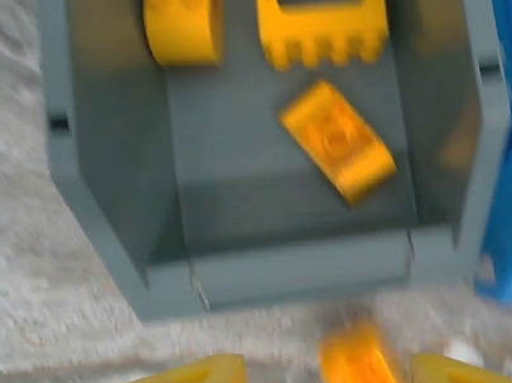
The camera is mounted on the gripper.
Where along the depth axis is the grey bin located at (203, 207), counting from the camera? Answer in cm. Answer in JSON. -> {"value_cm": 27}
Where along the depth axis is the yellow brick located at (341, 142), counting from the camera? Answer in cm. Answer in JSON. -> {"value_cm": 25}
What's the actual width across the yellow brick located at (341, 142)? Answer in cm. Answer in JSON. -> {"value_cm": 3}
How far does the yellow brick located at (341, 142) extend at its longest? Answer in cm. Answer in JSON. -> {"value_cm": 6}
